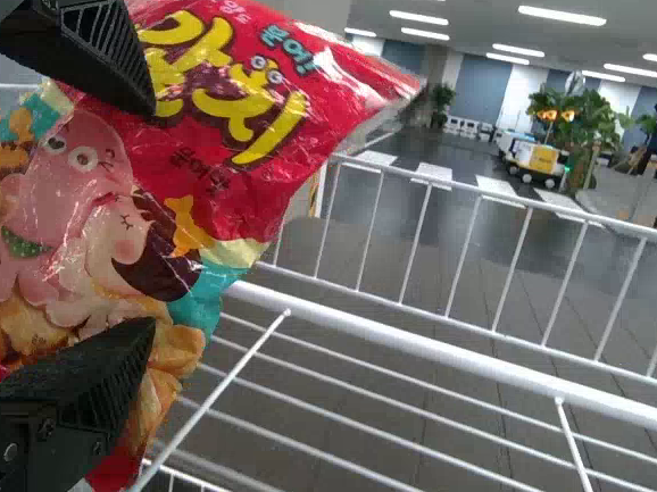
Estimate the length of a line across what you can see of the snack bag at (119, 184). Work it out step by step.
Real span ~ 11.7 cm
Edges: (17, 109), (241, 274)
Apparent span = sqrt((241 - 17)**2 + (274 - 109)**2) = 278 px
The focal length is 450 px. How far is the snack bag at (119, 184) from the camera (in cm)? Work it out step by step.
Distance from the camera = focal length * real span / apparent span = 450 * 11.7 / 278 = 18.9 cm
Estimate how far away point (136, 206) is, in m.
0.177
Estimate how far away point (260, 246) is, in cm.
19.4
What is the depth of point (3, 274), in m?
0.171
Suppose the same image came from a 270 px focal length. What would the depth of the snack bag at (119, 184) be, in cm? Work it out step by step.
Distance from the camera = focal length * real span / apparent span = 270 * 11.7 / 278 = 11.4 cm
